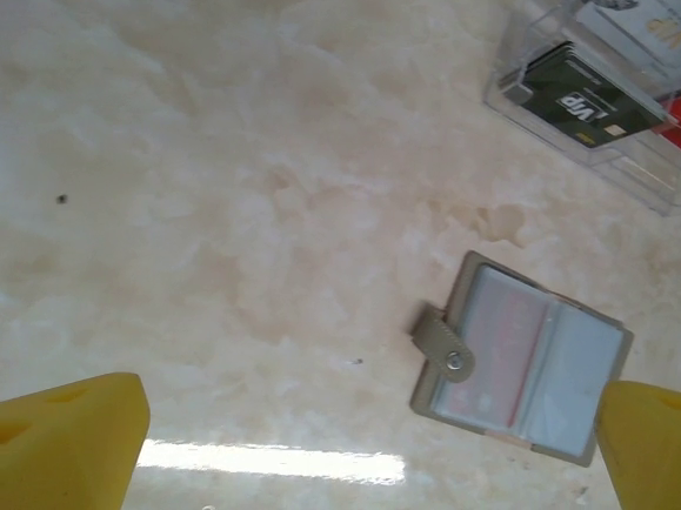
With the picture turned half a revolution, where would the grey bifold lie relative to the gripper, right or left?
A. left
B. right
A
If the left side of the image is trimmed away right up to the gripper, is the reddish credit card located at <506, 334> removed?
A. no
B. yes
A
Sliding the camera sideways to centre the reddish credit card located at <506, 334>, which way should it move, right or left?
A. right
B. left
A
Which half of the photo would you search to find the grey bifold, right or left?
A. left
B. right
B
